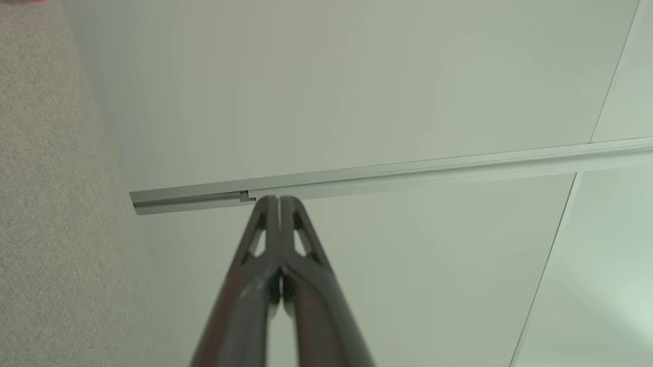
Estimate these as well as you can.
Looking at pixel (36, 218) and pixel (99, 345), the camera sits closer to pixel (36, 218).
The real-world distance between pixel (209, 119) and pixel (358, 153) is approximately 31.1 cm.
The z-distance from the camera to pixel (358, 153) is 79.5 cm.
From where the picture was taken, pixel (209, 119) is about 69.3 cm away.
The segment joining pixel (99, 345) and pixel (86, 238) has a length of 9.0 cm.
